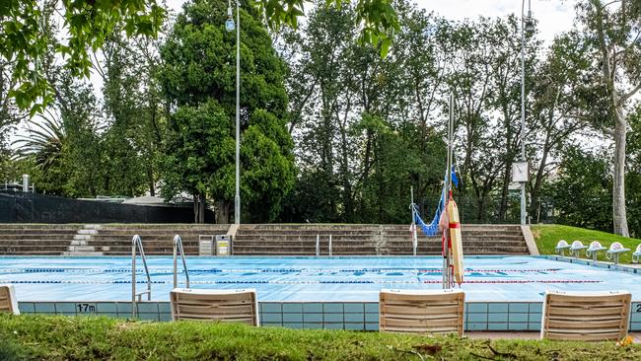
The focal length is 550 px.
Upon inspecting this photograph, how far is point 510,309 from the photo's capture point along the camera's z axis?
654 cm

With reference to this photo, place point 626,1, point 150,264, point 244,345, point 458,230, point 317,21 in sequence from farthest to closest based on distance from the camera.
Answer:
point 317,21 → point 626,1 → point 150,264 → point 458,230 → point 244,345

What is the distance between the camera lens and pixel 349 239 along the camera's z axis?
18.4 m

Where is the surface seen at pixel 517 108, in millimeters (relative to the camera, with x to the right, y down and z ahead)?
(9684, -3568, 27125)

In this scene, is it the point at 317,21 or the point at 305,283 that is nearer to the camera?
the point at 305,283

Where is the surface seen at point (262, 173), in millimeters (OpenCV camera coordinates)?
(-2334, -299, 22297)

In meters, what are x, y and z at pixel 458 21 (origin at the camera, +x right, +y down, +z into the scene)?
(6.82, -7.90, 27.33)

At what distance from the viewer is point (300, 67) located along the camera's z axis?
2744cm

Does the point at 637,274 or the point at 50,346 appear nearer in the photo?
the point at 50,346

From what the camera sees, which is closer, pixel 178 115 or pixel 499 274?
pixel 499 274

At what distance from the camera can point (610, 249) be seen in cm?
1323

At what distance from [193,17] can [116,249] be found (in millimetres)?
11450

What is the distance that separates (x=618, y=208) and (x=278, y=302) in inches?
759

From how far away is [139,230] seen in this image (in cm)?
1839

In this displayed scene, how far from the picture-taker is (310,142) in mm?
27219

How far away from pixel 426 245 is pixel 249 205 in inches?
368

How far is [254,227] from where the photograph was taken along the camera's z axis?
18.9 meters

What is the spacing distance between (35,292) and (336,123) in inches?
769

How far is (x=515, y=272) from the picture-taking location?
1244 centimetres

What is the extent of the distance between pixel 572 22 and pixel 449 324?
22.1 m

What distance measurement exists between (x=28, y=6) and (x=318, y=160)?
23005 mm

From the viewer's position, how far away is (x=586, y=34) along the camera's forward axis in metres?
22.5

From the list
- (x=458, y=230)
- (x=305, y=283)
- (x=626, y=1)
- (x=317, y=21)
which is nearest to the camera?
(x=458, y=230)
